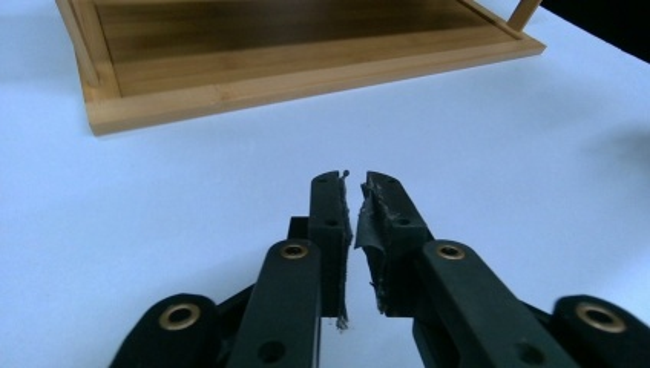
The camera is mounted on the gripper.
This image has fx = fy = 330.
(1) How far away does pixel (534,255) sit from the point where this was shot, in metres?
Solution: That's 0.201 m.
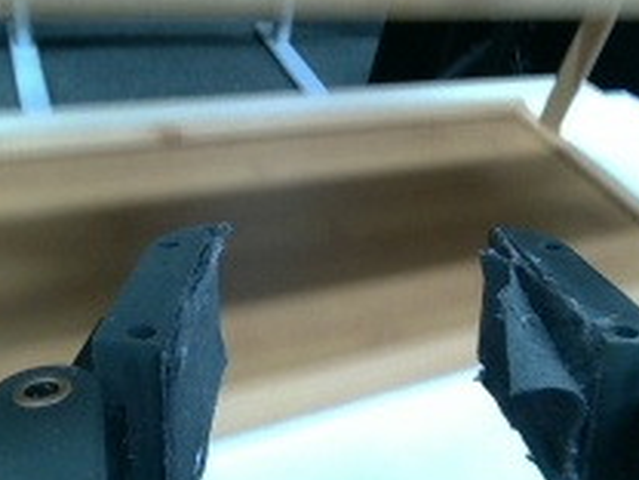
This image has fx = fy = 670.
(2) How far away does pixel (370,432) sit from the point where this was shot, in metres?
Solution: That's 0.289 m.
